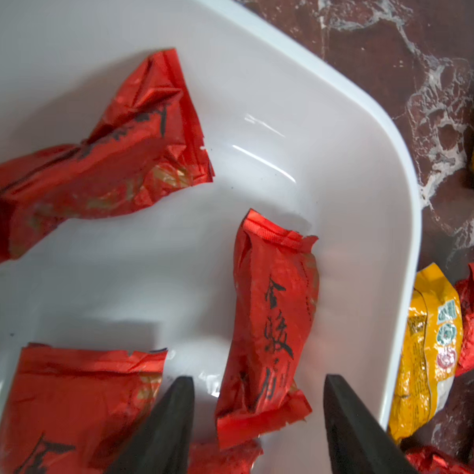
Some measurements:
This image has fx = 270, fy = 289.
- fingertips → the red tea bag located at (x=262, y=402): 17 mm.
